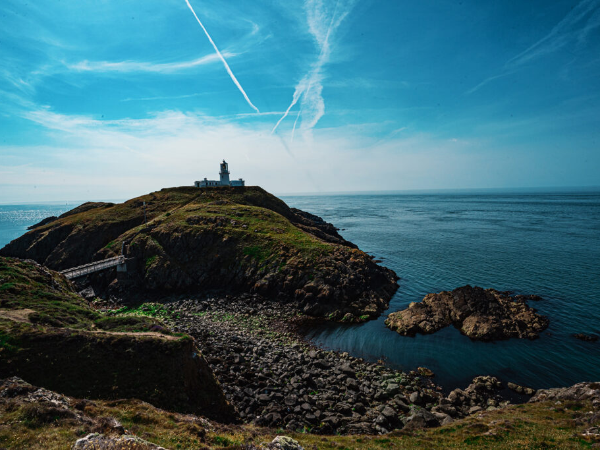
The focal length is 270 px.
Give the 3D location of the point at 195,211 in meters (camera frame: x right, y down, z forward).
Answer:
(-27.28, -3.23, 67.88)

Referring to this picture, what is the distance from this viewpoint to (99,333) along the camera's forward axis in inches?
773

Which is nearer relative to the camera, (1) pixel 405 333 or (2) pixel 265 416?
(2) pixel 265 416

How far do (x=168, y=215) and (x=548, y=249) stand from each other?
9987cm

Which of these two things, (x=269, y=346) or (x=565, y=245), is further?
(x=565, y=245)

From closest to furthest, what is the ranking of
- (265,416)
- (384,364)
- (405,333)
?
(265,416) → (384,364) → (405,333)

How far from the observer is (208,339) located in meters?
31.2

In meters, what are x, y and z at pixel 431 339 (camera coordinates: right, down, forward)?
(16.17, 14.31, 33.50)

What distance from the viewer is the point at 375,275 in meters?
50.1

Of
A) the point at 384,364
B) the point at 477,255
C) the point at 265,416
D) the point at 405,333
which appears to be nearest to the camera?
the point at 265,416

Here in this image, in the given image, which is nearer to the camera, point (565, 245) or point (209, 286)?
point (209, 286)

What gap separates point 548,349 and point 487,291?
12.8 metres

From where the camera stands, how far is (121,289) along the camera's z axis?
47727 mm

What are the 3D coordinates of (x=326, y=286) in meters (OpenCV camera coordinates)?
(4.15, 10.16, 43.26)

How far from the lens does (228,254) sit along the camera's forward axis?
5318 centimetres

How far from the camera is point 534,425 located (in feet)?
58.3

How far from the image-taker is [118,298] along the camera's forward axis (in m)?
45.0

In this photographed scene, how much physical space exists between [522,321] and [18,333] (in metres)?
51.4

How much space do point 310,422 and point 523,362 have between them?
2437cm

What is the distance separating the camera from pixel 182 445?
12653 mm

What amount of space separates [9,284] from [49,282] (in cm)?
530

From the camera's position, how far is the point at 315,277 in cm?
4525

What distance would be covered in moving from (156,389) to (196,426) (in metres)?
4.69
